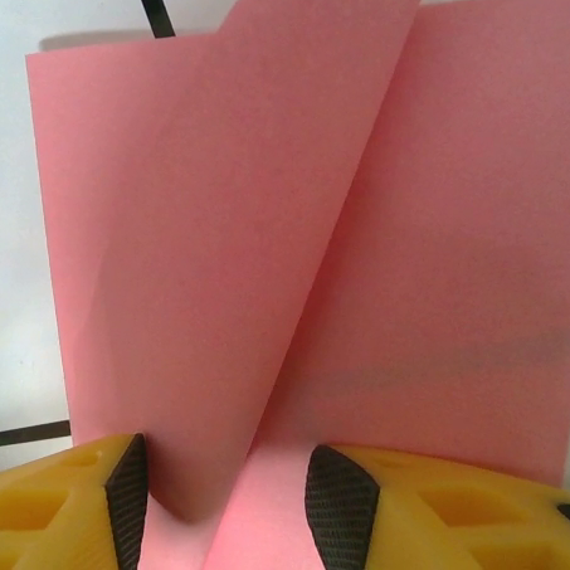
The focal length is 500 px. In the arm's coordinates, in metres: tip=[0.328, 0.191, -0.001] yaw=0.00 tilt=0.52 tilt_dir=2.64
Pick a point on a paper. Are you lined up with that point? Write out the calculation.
Paper: at (199, 157)
Going straight down, the gripper lands at: (243, 455)
Gap right in the image: about -0.006 m
Gap up in the image: about 0.054 m
Image right, in the arm's axes = (cos(yaw), sin(yaw)) = (cos(0.00), sin(0.00)) = (1.000, 0.000)
Image up, in the arm's axes = (-sin(yaw), cos(yaw)) = (0.000, 1.000)
Move = gap right * image right + gap up * image up = -0.006 * (1.000, 0.000) + 0.054 * (0.000, 1.000) = (-0.006, 0.054) m
Target = tip + move = (0.328, 0.191) + (-0.006, 0.054) = (0.322, 0.245) m
Length of the move = sqrt((-0.006)^2 + 0.054^2) = 0.054 m
Lined up (within 0.02 m)? 0.054 >= 0.02, so no
